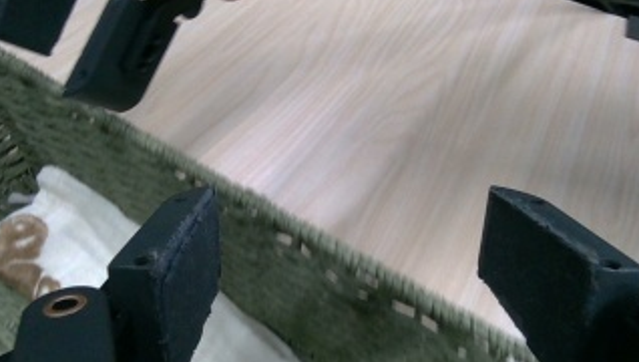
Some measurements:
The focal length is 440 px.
**Question:** I need to know which of the spot at (418, 49) and the cloth near (77, 240) is farther from the camera.
**Answer:** The spot at (418, 49).

**Question:** Quick sanity check: the spot at (125, 342) more than 10 cm out from the camera? Answer yes or no.
**Answer:** No.

**Question:** Judging by depth only, is the spot at (459, 49) nearer to the viewer than the spot at (593, 226)? Answer yes or no.
**Answer:** No.

**Question:** Distance of the spot at (163, 11) from the lens?
**Answer:** Approx. 14.4 cm.

**Question:** Estimate, in the real 3D scene, the distance from the cloth near (77, 240) to the spot at (471, 23).
**Answer:** Approx. 42.6 cm.

**Question:** The spot at (471, 23) or the spot at (364, 123), which one's closer?
**Answer:** The spot at (364, 123).

**Question:** Report the point-to-point distance between the spot at (125, 342) and the spot at (418, 49).
**Answer:** Approx. 41.9 cm.

